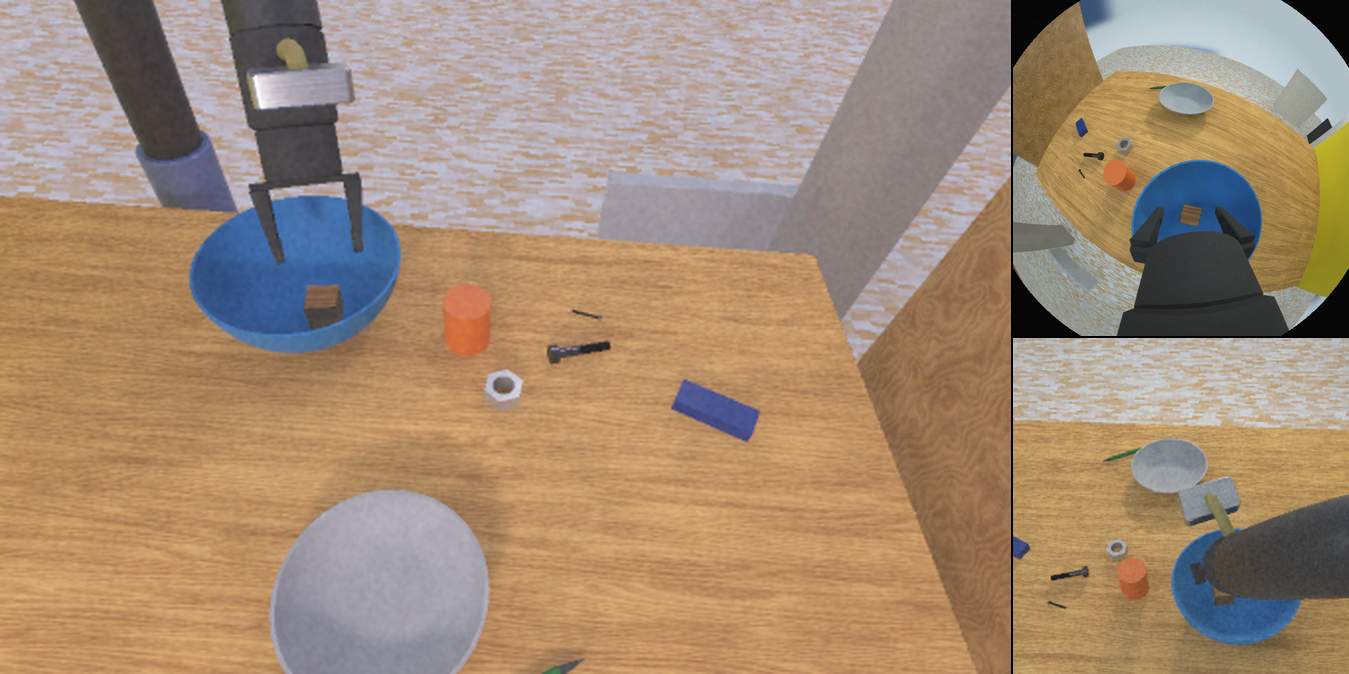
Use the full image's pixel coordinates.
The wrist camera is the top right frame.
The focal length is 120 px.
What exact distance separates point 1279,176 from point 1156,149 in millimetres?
331

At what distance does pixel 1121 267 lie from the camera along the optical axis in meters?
0.826

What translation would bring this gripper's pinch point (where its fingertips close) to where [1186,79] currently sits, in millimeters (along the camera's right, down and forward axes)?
(9, -380, 236)

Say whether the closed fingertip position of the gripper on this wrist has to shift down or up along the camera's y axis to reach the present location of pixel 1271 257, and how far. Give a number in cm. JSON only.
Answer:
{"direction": "down", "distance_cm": 17.0}

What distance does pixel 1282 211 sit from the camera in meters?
0.223

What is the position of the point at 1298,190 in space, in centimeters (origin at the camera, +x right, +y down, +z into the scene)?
(35.9, 6.9, 24.4)

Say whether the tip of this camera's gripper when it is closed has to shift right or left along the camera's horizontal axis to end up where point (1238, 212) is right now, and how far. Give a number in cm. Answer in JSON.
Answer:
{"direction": "right", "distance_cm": 9.3}

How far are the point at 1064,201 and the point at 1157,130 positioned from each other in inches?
12.20

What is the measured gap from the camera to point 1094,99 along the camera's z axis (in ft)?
1.069

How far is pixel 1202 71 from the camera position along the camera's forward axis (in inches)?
78.17

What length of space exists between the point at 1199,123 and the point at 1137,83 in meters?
0.292

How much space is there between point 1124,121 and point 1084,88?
19.00 inches

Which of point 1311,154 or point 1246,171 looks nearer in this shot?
point 1246,171

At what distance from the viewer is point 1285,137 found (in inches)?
12.15

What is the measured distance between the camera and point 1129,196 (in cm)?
22.3

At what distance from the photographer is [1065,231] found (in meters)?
0.833

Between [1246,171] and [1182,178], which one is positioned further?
[1246,171]

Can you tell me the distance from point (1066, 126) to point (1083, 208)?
31.9 cm

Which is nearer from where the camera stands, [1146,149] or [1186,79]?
[1146,149]

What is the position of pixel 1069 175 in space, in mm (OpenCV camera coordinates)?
(-294, 21, 226)

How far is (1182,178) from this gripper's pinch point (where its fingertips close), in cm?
7.4

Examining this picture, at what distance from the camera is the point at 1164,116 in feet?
0.970

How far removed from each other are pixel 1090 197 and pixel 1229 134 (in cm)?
36.8

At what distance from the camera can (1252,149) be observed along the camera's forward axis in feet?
0.908

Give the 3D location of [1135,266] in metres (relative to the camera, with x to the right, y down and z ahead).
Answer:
(-0.091, 0.196, 0.173)
